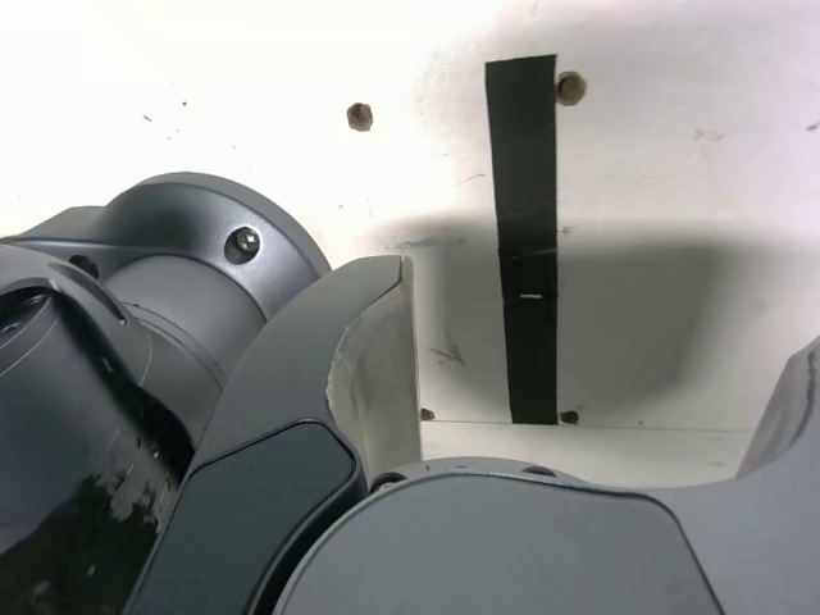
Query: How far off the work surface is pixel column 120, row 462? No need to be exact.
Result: 9 cm
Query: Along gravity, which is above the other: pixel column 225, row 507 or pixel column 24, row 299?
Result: pixel column 225, row 507
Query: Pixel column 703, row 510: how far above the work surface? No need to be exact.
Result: 12 cm
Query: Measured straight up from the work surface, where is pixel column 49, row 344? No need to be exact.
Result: 9 cm
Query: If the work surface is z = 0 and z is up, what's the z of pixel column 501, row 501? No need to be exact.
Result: 12 cm
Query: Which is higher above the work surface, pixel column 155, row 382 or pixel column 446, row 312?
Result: pixel column 155, row 382
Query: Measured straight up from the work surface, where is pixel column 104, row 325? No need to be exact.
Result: 8 cm
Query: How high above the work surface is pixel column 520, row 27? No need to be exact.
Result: 0 cm
